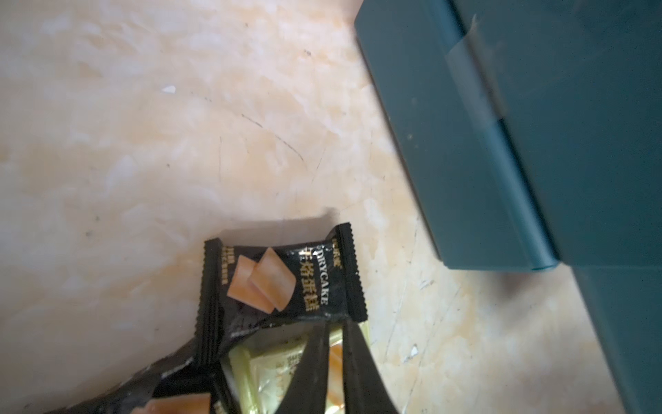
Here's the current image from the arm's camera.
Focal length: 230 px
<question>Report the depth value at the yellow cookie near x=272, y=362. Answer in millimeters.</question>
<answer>115</answer>
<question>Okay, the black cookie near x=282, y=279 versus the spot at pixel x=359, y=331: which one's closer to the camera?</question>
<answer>spot at pixel x=359, y=331</answer>
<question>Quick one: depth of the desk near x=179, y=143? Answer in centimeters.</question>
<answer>13.3</answer>
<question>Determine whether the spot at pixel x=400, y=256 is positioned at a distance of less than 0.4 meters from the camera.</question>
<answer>yes</answer>
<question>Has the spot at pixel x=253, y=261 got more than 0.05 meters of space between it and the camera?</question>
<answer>yes</answer>
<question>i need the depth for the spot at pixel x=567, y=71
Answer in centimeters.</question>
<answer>9.5</answer>
